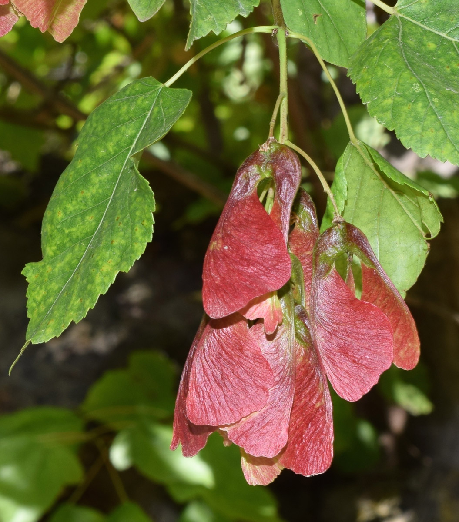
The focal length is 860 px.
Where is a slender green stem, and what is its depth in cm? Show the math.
Pixel: (283, 83)
Edges: (282, 28), (283, 142)
Apparent size = sqrt((283 - 282)**2 + (142 - 28)**2) = 114 px
Actual size ~ 1.8 cm
Distance = focal length * actual size / apparent size = 860 * 1.8 / 114 = 13.6 cm
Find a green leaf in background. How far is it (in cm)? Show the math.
Pixel: (98, 207)
Edges: (41, 341), (154, 80)
Apparent size = sqrt((154 - 41)**2 + (341 - 80)**2) = 284 px
Actual size ~ 4.7 cm
Distance = focal length * actual size / apparent size = 860 * 4.7 / 284 = 14.2 cm
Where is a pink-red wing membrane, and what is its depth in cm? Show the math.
Pixel: (251, 235)
Edges: (221, 316), (281, 146)
Apparent size = sqrt((281 - 221)**2 + (316 - 146)**2) = 180 px
Actual size ~ 2.6 cm
Distance = focal length * actual size / apparent size = 860 * 2.6 / 180 = 12.4 cm
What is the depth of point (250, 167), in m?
0.13
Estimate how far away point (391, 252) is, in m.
0.15
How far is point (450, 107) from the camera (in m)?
0.14
